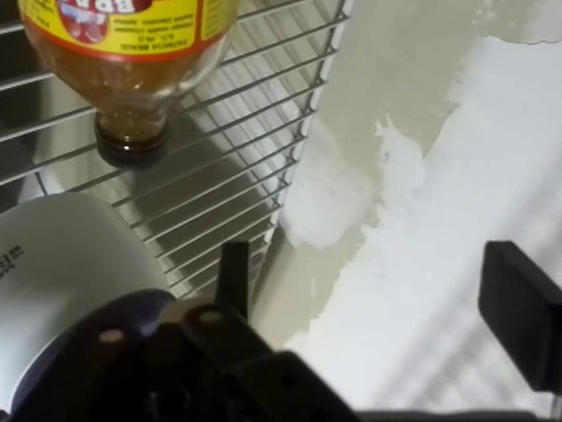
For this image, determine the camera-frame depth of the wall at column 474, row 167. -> Roughly 40.4 centimetres from the viewpoint.
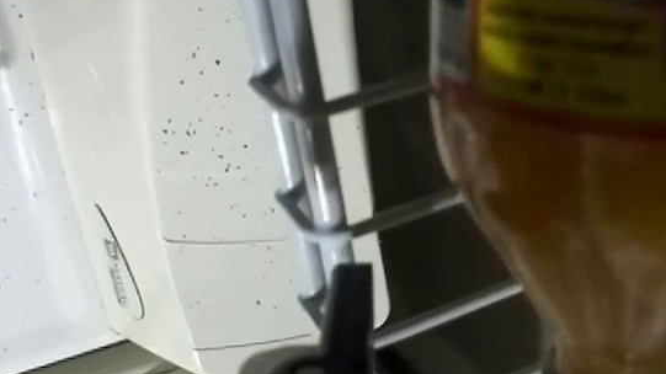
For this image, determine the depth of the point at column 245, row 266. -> Roughly 43.4 centimetres from the viewpoint.
